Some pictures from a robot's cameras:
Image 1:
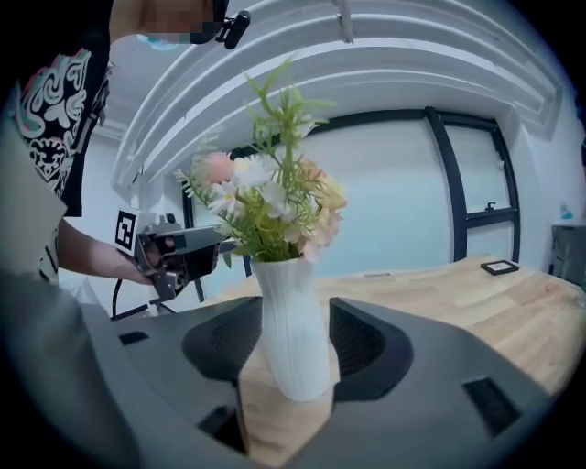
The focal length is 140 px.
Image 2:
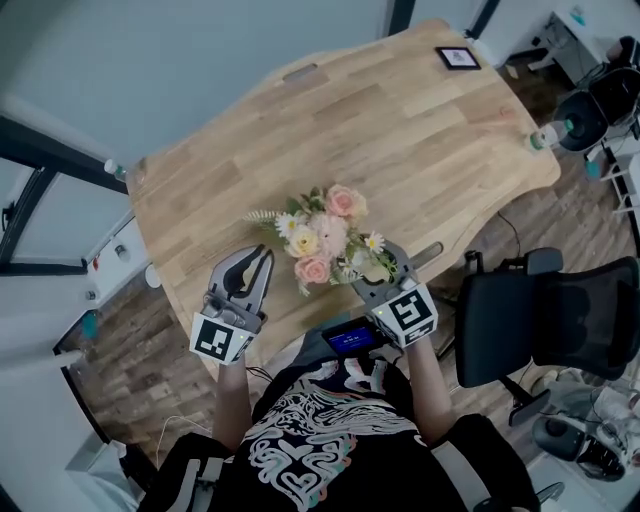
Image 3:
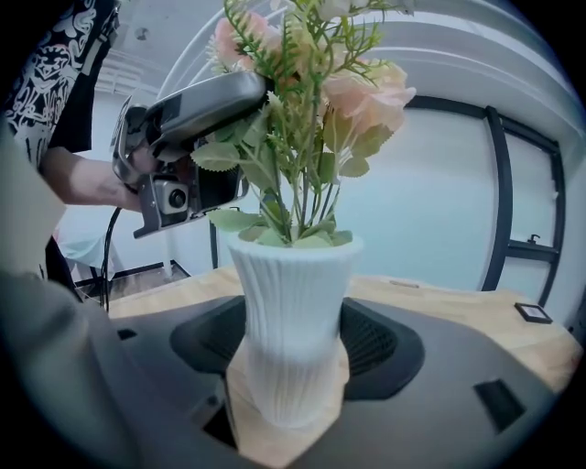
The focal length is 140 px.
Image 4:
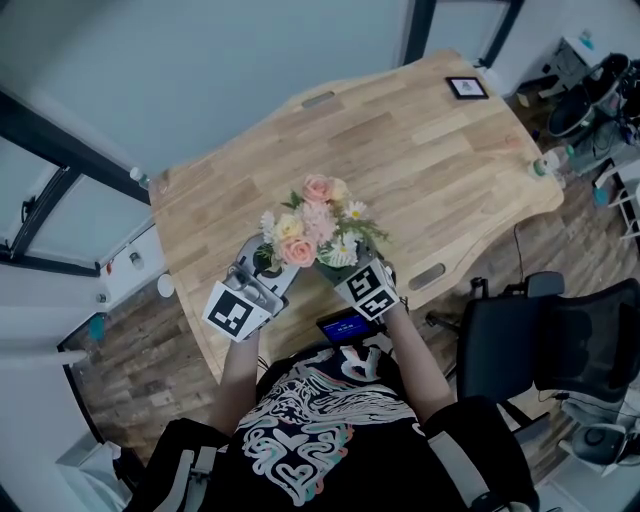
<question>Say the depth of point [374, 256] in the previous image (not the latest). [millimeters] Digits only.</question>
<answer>816</answer>
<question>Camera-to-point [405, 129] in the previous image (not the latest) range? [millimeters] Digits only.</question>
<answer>600</answer>
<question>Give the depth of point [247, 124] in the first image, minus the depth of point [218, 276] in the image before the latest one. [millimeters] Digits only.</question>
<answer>357</answer>
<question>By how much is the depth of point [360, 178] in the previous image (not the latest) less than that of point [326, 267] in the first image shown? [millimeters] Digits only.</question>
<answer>233</answer>
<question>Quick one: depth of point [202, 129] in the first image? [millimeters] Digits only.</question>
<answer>935</answer>
